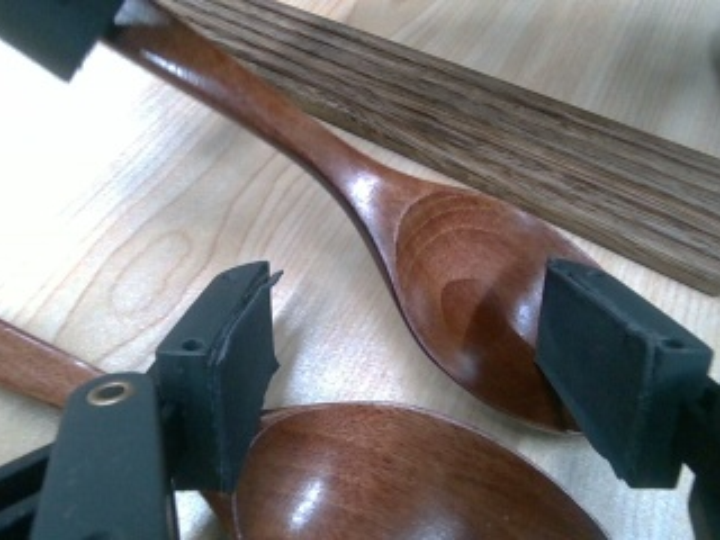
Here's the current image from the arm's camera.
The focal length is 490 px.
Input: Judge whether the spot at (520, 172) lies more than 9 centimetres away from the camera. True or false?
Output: True
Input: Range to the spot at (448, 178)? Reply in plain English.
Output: I'd estimate 13.6 centimetres.
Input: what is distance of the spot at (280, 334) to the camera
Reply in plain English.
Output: Close to 11.1 centimetres.
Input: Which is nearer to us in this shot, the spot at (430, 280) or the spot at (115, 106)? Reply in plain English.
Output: That's the spot at (430, 280).
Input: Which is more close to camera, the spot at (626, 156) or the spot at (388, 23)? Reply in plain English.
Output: The spot at (626, 156) is closer to the camera.
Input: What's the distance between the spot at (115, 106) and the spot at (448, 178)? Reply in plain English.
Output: Somewhere around 10.1 centimetres.
